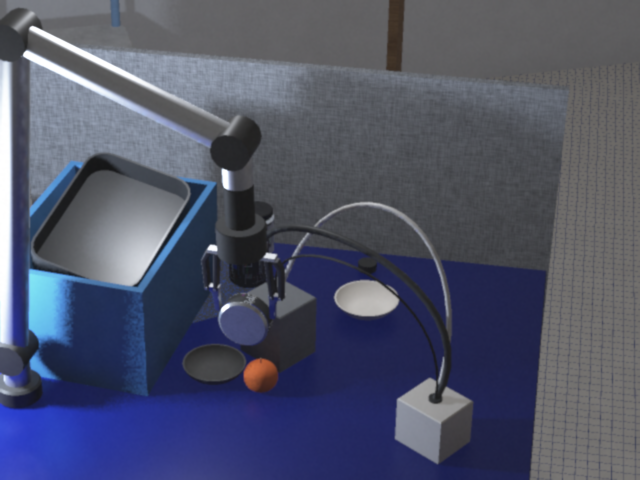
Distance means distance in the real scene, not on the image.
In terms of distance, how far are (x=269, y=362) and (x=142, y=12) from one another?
2708 mm

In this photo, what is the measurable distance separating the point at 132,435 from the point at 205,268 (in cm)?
36.1

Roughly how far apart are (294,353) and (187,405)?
0.741 ft

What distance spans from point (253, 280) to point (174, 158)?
58.6 centimetres

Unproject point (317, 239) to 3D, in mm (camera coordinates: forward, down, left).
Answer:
(3558, -1, 6)

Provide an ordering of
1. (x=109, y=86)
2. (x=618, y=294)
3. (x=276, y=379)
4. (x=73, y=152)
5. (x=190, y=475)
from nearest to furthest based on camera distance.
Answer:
(x=109, y=86) → (x=190, y=475) → (x=276, y=379) → (x=73, y=152) → (x=618, y=294)

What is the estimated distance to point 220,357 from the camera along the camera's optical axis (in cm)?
282.8

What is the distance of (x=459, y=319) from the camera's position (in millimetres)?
2963

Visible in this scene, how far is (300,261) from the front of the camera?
10.274 ft

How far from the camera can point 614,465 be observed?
12.541ft

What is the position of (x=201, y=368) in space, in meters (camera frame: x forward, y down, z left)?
(2.807, 0.234, 0.216)

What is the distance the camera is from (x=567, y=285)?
14.823ft

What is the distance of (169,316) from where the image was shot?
2.794 metres

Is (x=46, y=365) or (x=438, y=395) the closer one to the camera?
(x=438, y=395)

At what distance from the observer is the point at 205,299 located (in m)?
3.001

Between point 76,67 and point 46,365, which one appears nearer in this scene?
point 76,67

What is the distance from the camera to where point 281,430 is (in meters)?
2.664
